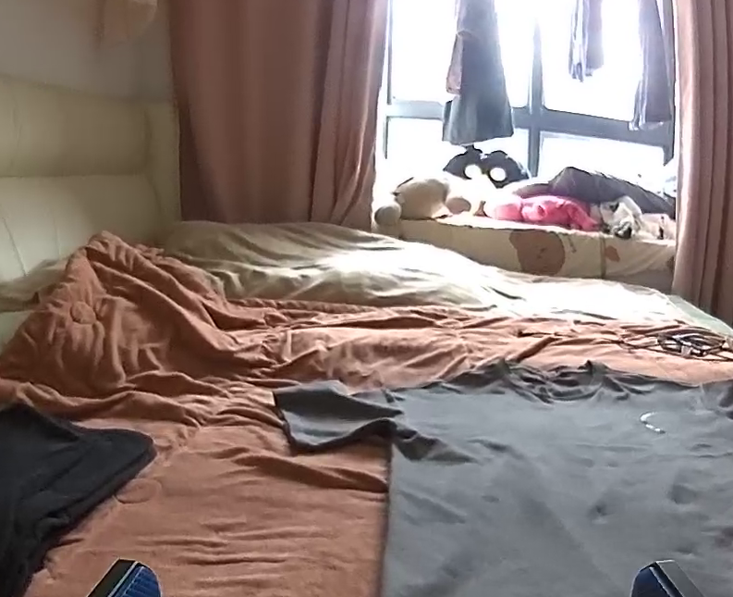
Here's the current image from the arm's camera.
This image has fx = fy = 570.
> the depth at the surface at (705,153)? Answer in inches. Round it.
About 70in
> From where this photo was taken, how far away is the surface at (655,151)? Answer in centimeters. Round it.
About 228cm
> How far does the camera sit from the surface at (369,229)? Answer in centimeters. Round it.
About 200cm
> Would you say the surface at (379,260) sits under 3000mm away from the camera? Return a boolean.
True
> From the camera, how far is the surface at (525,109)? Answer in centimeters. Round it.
About 234cm
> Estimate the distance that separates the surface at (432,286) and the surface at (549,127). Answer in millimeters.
About 1321mm
